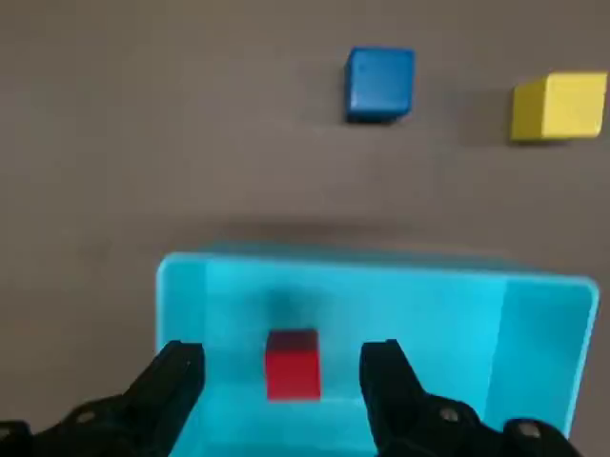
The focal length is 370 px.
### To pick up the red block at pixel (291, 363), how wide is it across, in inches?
About 1.9 inches.

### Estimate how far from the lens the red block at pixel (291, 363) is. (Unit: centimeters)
Close to 31.8 centimeters.

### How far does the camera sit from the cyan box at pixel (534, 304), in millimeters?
The cyan box at pixel (534, 304) sits about 329 millimeters away.

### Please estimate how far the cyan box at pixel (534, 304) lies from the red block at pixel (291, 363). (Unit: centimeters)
22.4 centimeters

